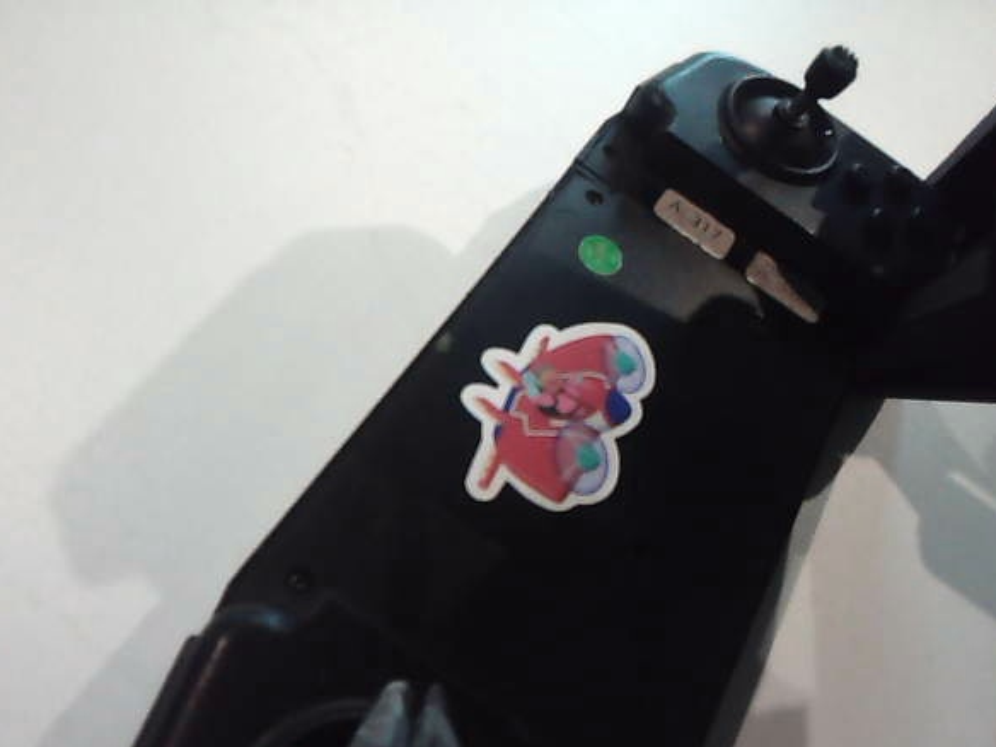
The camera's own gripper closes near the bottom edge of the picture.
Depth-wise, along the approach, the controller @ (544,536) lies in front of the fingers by 0.049 metres.
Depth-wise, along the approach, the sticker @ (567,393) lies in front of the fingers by 0.074 metres.
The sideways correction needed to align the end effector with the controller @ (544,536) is 0.019 metres to the right.
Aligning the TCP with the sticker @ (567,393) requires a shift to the right.
